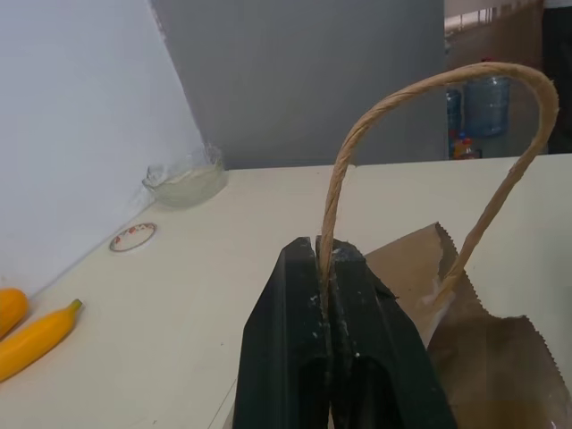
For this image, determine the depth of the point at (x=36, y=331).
41.4 cm.

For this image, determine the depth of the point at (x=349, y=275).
7.3 cm.

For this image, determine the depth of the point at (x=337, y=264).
7.6 cm.

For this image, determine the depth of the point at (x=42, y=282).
56.5 cm.

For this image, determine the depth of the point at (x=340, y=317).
6.4 cm.

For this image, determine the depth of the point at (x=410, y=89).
7.5 cm.

